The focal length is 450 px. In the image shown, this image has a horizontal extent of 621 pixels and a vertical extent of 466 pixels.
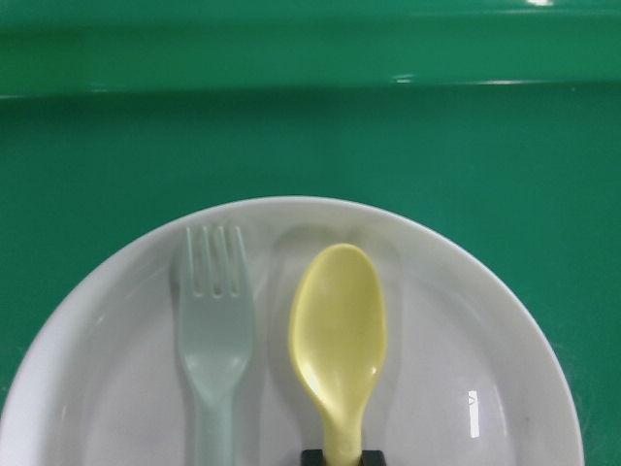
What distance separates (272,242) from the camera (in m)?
0.151

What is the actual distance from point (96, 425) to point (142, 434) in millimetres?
15

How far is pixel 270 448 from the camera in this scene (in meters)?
0.154

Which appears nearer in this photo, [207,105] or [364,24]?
[364,24]

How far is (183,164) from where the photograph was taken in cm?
15.8

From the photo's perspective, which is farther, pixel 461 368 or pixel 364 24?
pixel 461 368

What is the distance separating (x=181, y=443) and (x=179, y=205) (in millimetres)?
81

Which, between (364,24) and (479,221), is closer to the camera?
(364,24)

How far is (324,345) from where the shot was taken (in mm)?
146

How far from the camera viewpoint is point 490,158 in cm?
16.2

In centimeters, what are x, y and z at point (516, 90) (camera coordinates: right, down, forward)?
(7.4, -5.2, 16.1)

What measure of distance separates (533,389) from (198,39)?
0.153 meters

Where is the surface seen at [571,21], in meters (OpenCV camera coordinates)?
(0.078, -0.064, 0.134)

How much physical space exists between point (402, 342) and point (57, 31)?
14.3 centimetres

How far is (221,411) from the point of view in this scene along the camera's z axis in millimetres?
144

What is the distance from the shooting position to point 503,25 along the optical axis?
0.134 meters

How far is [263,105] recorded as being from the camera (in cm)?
15.8

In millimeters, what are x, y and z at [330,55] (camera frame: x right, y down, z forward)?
(6, -57, 144)

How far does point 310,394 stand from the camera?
0.473 ft

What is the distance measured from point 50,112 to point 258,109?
0.071 metres

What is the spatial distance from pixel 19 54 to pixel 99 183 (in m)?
0.045
